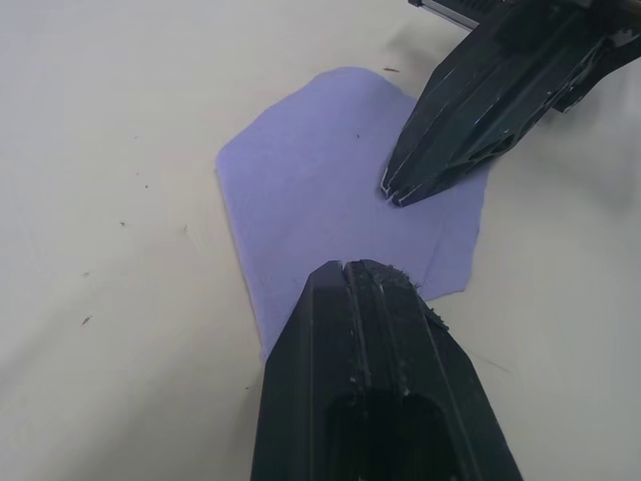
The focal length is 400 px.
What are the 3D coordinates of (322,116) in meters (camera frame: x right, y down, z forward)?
(0.000, -0.042, 0.134)

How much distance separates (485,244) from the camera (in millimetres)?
112

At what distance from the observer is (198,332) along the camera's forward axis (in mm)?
93

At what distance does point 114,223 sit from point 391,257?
7.7 cm

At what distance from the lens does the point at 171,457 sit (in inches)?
3.10

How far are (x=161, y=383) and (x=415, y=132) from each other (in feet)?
0.301

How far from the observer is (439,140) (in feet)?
0.359

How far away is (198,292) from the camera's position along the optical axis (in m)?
0.098

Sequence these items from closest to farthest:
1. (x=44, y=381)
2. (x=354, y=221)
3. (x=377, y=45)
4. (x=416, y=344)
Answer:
(x=416, y=344) < (x=44, y=381) < (x=354, y=221) < (x=377, y=45)

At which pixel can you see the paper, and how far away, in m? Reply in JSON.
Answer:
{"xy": [301, 169], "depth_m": 0.120}

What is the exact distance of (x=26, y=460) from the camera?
77 mm

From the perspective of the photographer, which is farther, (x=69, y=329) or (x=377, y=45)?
(x=377, y=45)

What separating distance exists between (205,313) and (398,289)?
0.157ft

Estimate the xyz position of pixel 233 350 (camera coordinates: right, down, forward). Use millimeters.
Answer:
(-20, 25, 91)

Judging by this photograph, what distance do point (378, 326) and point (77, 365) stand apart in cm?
6.9

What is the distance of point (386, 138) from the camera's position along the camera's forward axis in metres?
0.131

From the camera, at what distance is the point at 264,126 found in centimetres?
13.0

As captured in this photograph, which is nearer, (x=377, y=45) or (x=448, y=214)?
(x=448, y=214)
